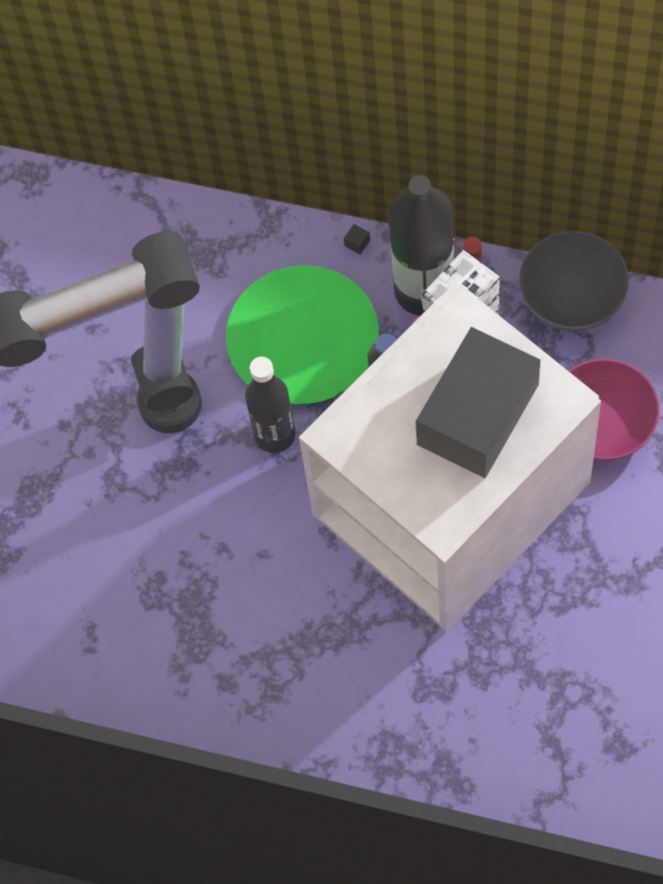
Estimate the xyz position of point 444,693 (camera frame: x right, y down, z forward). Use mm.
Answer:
(153, 342, 3123)

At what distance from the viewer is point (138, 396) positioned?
10.765 ft

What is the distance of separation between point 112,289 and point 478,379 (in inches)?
18.87

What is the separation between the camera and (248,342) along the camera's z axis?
3331 millimetres

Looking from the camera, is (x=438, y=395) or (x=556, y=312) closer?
(x=438, y=395)

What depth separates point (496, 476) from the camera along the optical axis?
2.933 m

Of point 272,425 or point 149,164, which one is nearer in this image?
point 272,425

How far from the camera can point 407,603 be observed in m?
3.175

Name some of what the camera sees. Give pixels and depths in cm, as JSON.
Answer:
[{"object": "box", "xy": [477, 402], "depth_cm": 288.7}, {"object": "plate", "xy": [304, 331], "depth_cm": 333.9}]

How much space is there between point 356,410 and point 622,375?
1.559 ft

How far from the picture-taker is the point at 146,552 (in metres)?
3.225

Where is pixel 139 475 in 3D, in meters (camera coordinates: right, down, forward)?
(-0.274, 0.047, 3.271)

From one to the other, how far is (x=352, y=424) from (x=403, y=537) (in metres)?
0.184

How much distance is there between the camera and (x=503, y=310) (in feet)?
10.955

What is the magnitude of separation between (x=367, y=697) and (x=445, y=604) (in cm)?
18.3

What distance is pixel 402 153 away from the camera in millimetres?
3786

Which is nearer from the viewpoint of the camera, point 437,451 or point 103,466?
point 437,451

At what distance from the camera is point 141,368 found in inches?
125.72
